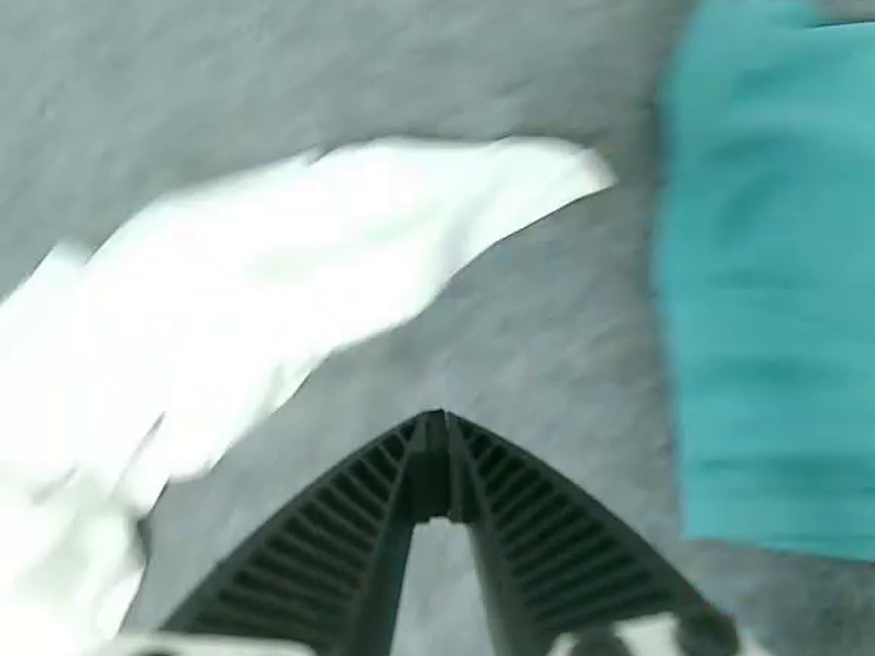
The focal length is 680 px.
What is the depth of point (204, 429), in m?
0.294
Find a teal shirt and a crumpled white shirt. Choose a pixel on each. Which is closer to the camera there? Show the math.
Teal shirt: at (807, 283), depth: about 26.7 cm
Crumpled white shirt: at (303, 283), depth: about 24.0 cm
Depths: 24.0 < 26.7
Closer to the camera: crumpled white shirt
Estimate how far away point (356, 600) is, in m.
0.085
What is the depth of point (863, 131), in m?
0.264
